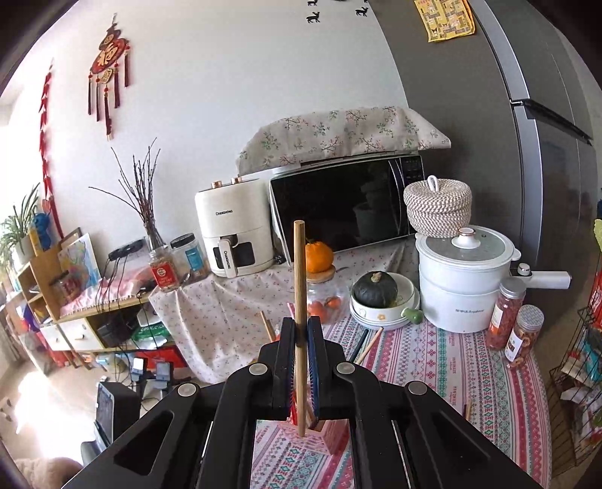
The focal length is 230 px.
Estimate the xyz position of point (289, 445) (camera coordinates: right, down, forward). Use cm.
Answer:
(-2.1, 29.2, 29.1)

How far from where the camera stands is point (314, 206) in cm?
59.8

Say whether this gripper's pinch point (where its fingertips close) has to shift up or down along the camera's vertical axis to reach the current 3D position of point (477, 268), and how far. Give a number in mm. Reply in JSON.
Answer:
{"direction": "up", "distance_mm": 30}

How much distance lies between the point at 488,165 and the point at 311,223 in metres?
0.56

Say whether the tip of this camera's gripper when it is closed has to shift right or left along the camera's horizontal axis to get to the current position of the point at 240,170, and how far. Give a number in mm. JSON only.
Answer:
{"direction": "left", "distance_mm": 143}

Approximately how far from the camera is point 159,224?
2.822 feet

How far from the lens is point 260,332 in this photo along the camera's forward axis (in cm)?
78.0

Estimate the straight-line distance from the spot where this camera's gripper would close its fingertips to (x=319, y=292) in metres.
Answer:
0.42

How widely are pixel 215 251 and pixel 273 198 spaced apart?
259 mm

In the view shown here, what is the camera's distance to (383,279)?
493 mm

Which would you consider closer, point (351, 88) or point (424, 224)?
point (424, 224)

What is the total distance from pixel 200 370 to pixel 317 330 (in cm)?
85.0

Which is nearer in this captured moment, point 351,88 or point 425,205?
point 425,205

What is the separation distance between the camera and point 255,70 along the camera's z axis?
0.68m

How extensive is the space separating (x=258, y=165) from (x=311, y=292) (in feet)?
1.07

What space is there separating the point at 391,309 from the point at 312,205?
0.33 meters

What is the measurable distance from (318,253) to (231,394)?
0.47 metres

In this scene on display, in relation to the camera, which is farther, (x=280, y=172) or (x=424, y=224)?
(x=280, y=172)

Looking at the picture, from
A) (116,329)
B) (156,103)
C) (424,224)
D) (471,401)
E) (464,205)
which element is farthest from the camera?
(116,329)

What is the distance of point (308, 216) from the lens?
60.7cm

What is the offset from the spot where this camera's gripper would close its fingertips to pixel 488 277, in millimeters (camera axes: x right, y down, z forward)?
(331, -14, 188)

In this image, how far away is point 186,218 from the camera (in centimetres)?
86.7

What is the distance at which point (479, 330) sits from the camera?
373 millimetres

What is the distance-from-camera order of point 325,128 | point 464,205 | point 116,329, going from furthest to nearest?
point 116,329
point 325,128
point 464,205

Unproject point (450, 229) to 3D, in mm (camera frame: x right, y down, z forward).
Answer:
(314, -74, 416)

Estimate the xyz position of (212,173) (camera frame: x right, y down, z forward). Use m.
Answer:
(-0.357, -0.359, 0.820)

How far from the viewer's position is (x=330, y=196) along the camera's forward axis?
0.59 metres
